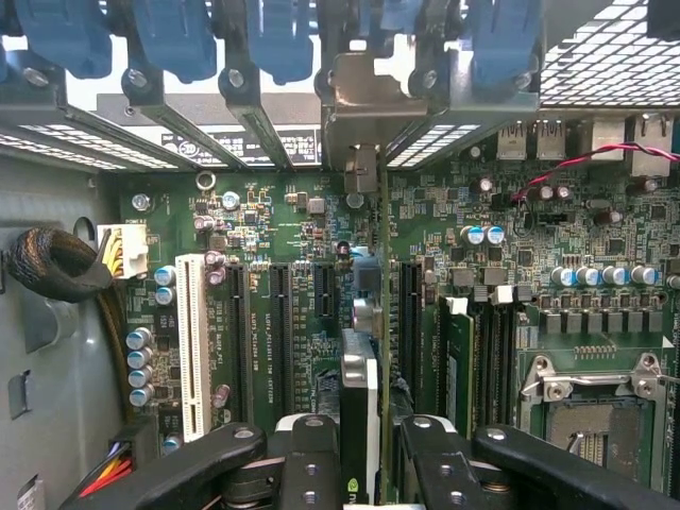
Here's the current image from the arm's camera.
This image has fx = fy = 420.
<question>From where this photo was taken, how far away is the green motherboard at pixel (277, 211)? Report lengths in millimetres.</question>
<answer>It's roughly 198mm from the lens.</answer>
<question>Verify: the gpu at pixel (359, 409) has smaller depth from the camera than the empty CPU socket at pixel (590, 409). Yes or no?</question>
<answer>Yes.</answer>
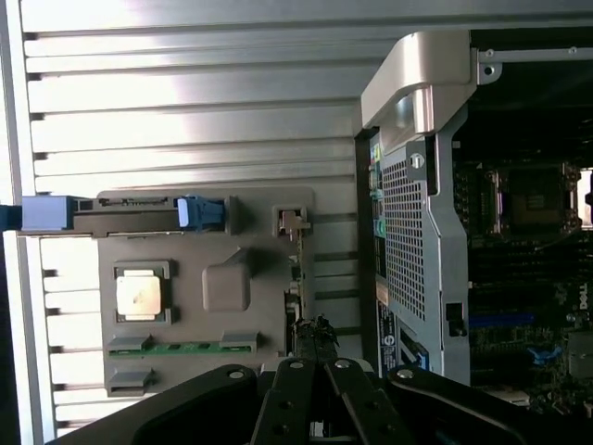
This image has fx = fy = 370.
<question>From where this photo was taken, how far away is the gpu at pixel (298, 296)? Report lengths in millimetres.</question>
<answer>It's roughly 304mm from the lens.</answer>
